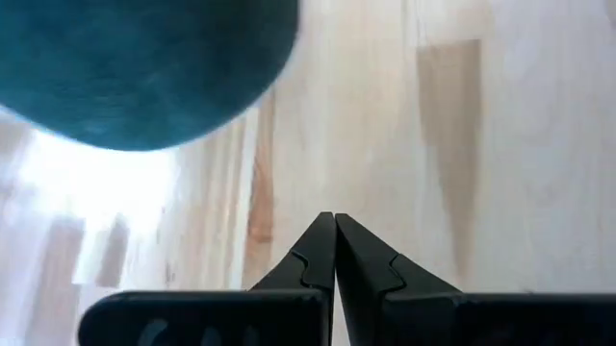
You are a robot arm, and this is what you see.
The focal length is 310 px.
measured depth of the surface at [55, 324]: 20 cm
measured depth of the surface at [313, 131]: 18 cm
measured depth of the surface at [89, 216]: 23 cm
measured depth of the surface at [432, 253]: 14 cm
measured depth of the surface at [97, 174]: 24 cm
measured depth of the surface at [577, 256]: 12 cm
the surface at [365, 173] camera distance: 17 cm
